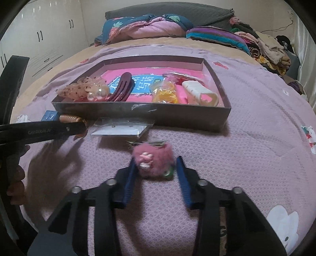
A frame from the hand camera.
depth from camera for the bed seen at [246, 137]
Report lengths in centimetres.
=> 13.4 cm
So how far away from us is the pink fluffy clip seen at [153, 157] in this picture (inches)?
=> 4.1 in
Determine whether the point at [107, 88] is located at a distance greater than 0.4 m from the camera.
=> No
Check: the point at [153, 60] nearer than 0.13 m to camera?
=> No
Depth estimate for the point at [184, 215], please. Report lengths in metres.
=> 0.087 m
